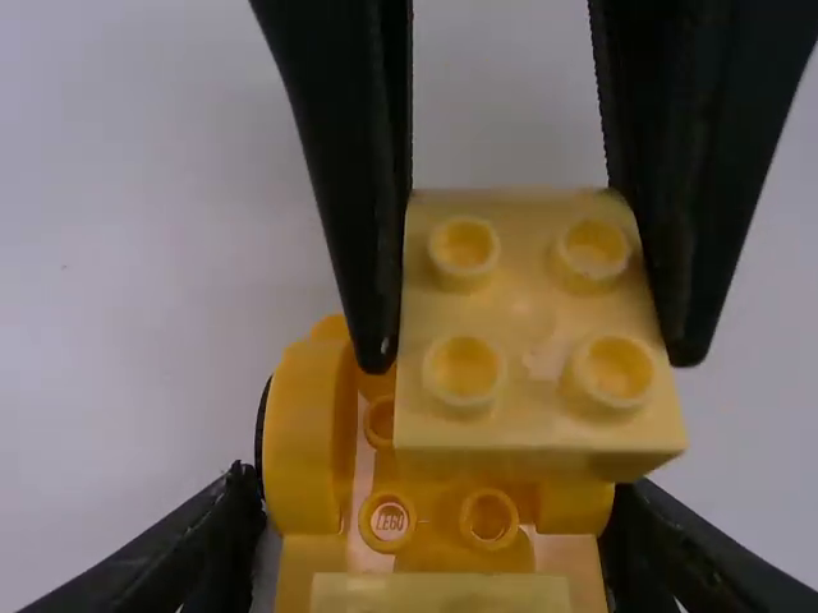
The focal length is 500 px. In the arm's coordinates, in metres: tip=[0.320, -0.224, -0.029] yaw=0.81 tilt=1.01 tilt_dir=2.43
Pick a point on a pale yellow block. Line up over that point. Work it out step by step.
Pale yellow block: pixel (404, 593)
Spot straight below the gripper: (422, 492)
Offset right in the image ≈ 0.000 m
Offset up in the image ≈ -0.018 m
Image right, in the arm's axes = (cos(yaw), sin(yaw)) = (cos(0.81), sin(0.81)) = (0.689, 0.724)
Image up, in the arm's axes = (-sin(yaw), cos(yaw)) = (-0.724, 0.689)
Move = offset right × image right + offset up × image up = 0.000 × (0.689, 0.724) + (-0.018) × (-0.724, 0.689) = (0.013, -0.012) m
Goal = tip + move = (0.320, -0.224) + (0.013, -0.012) = (0.333, -0.236) m
Length of the move = √(0.013² + (-0.012)²) = 0.018 m
Lined up already (within 0.02 m)? 0.018 < 0.02, so yes
